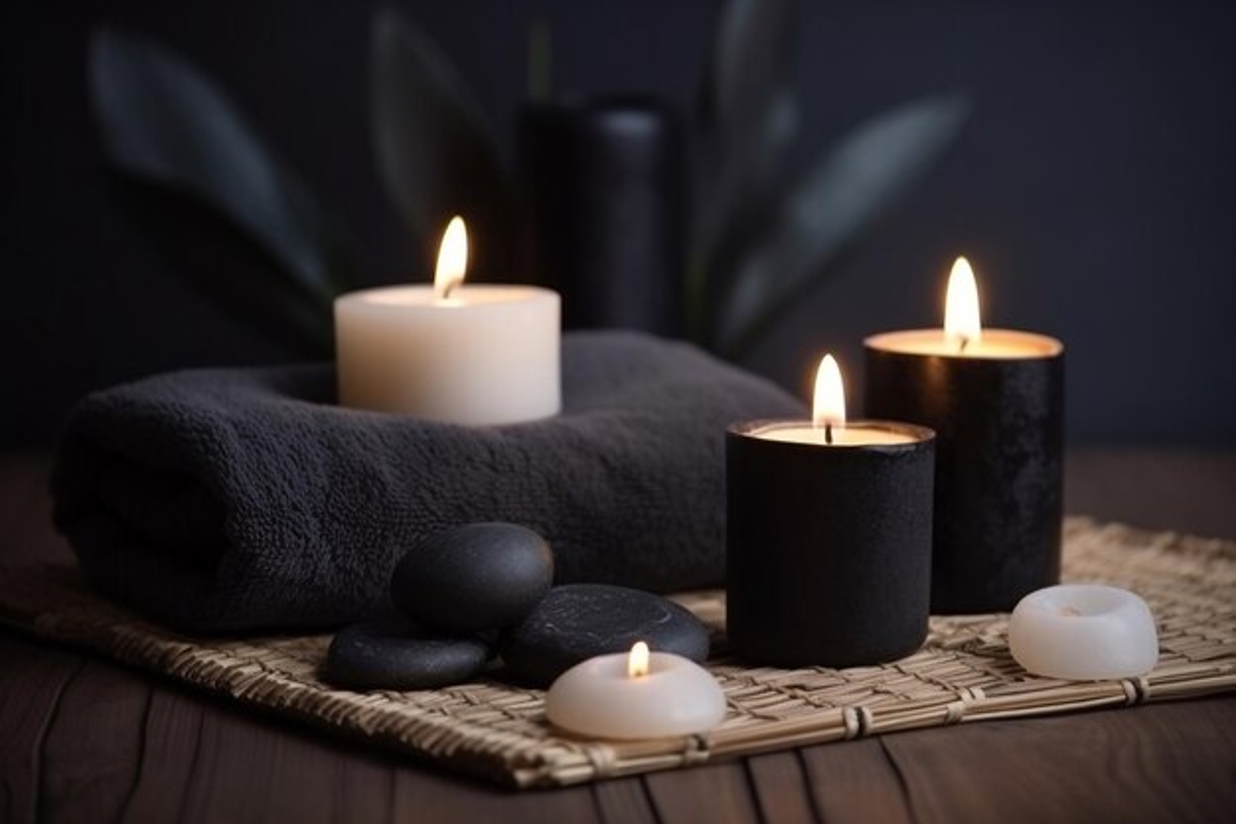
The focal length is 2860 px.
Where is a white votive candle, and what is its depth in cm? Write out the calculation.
Position in the image: (451, 348)
Edges: (336, 342), (559, 354)
Span in pixels = √((559 − 336)² + (354 − 342)²) = 223 px
Physical span ≈ 7.7 cm
Distance = focal length × physical span ÷ span in pixels = 2860 × 7.7 ÷ 223 = 98.8 cm
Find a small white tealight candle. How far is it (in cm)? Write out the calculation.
Position in the image: (636, 696)
Edges: (545, 698), (723, 696)
Span in pixels = √((723 − 545)² + (698 − 696)²) = 178 px
Physical span ≈ 5.0 cm
Distance = focal length × physical span ÷ span in pixels = 2860 × 5.0 ÷ 178 = 80.3 cm
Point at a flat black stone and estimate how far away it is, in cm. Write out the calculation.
Position in the image: (597, 631)
Edges: (498, 645), (695, 617)
Span in pixels = √((695 − 498)² + (645 − 617)²) = 199 px
Physical span ≈ 6.1 cm
Distance = focal length × physical span ÷ span in pixels = 2860 × 6.1 ÷ 199 = 87.7 cm
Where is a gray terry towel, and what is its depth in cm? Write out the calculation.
Position in the image: (395, 481)
Edges: (58, 510), (798, 410)
Span in pixels = √((798 − 58)² + (510 − 410)²) = 747 px
Physical span ≈ 24.6 cm
Distance = focal length × physical span ÷ span in pixels = 2860 × 24.6 ÷ 747 = 94.2 cm
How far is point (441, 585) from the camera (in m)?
0.860
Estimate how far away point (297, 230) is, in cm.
123.6
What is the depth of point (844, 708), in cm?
82.6
